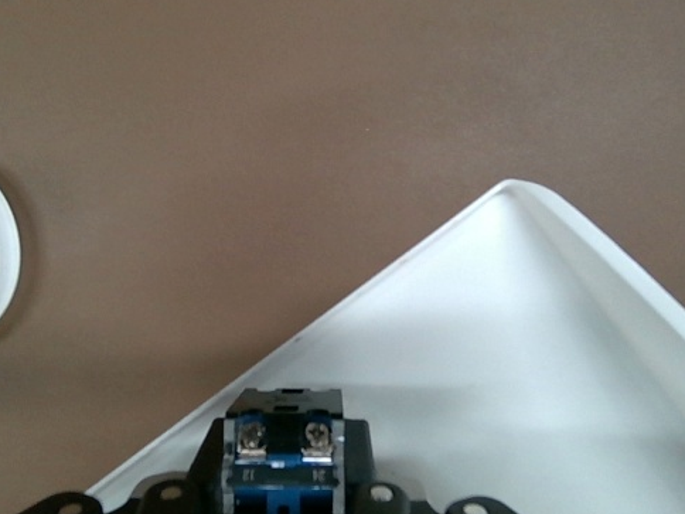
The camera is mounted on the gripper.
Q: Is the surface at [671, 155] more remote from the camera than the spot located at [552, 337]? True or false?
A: true
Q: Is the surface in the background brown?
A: Yes, it is.
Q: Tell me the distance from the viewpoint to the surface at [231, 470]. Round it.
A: The camera sees the surface at [231, 470] at a depth of 11 centimetres.
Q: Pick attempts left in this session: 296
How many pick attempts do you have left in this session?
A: I have 296 pick attempts left in this session.
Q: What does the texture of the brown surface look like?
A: It looks mostly smooth and plain, with a fine, slightly grainy texture.
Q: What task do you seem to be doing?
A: I seem to be reaching over or into a white tray-like container, though the exact task isn't clear.
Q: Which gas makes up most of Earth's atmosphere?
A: Nitrogen
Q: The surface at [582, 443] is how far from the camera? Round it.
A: The surface at [582, 443] appears at a camera distance of 16 centimetres.
